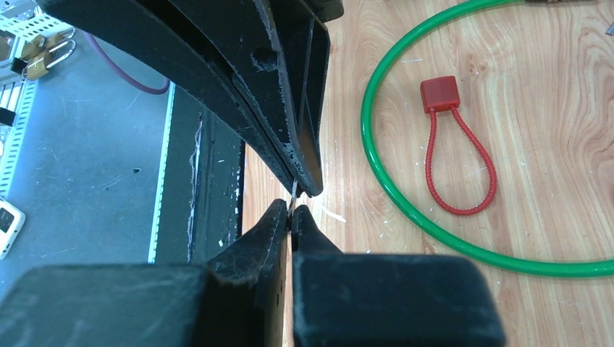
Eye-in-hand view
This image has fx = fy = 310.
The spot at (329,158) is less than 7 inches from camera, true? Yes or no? no
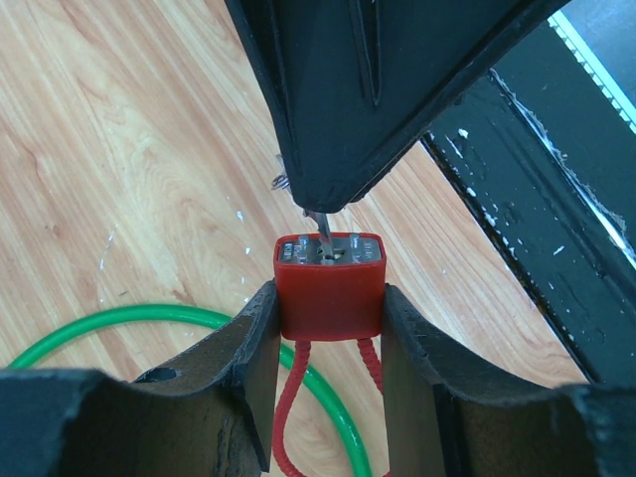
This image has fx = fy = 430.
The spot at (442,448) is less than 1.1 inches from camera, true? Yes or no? no
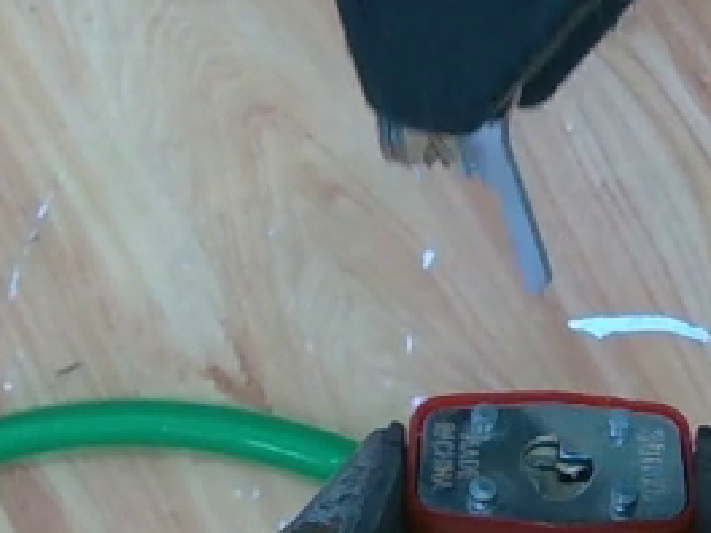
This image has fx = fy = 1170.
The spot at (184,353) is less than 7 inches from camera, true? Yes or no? no
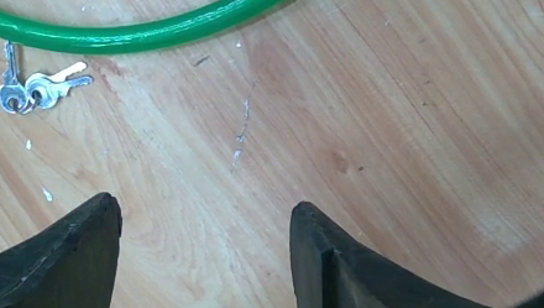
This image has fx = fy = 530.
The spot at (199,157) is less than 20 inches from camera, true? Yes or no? yes
